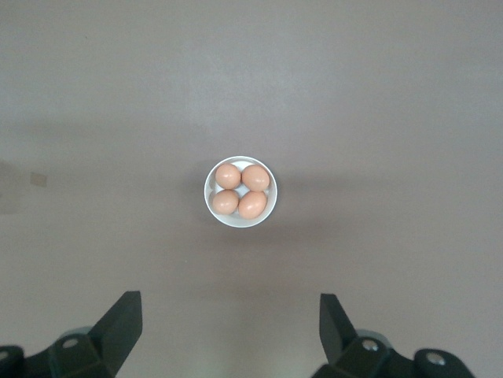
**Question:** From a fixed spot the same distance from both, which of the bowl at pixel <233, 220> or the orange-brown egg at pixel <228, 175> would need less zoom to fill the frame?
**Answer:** The bowl.

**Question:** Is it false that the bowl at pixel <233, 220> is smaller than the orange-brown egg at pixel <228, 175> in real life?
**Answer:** Yes.

